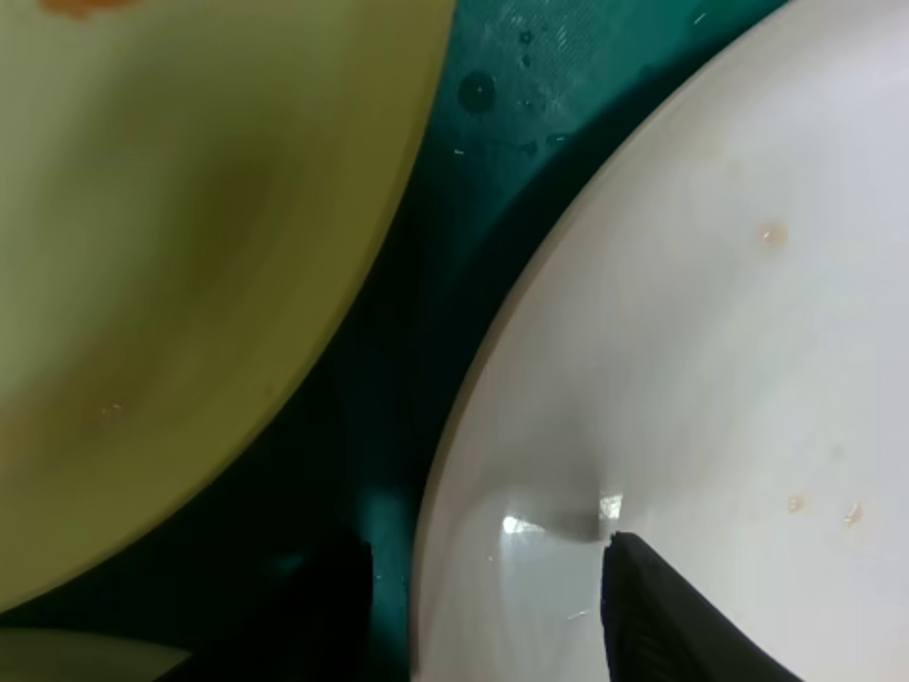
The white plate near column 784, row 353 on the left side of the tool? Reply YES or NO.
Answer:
NO
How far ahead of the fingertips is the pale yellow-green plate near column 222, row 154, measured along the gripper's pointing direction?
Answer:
1.0 cm forward.
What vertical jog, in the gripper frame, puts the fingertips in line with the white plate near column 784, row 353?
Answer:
For the arm to point straight at the white plate near column 784, row 353, its up/down shift in the gripper's frame is 2.6 cm up.
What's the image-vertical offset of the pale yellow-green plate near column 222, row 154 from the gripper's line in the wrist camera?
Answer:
5.9 cm up in the wrist view.
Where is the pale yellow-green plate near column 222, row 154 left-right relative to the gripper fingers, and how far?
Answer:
3.3 cm to the left to line up with the pale yellow-green plate near column 222, row 154.
